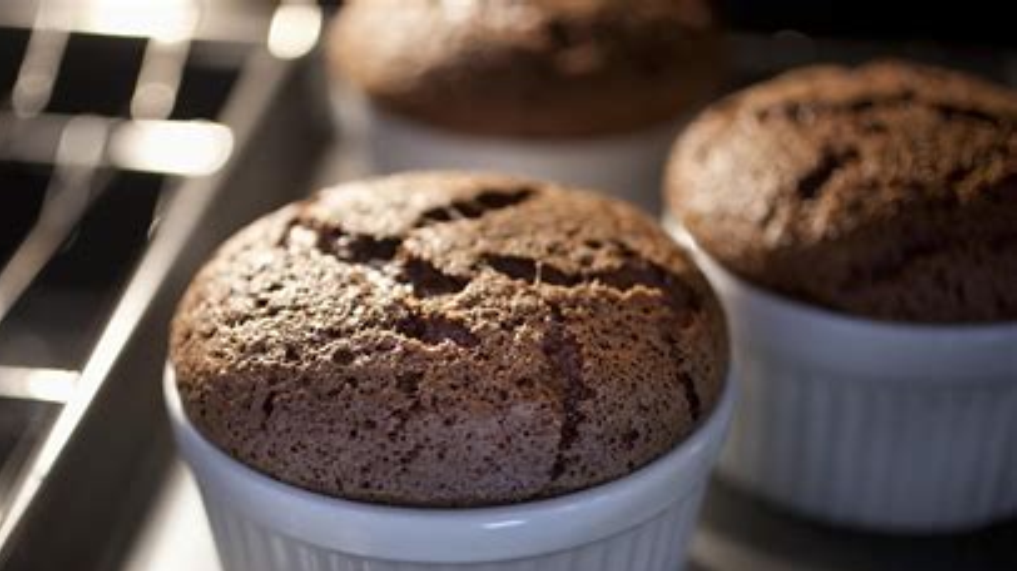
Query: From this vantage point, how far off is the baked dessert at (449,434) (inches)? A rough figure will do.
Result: approx. 15in
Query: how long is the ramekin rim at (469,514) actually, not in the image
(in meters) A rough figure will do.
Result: approx. 0.09m
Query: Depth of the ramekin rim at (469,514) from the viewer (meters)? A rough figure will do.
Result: approx. 0.39m
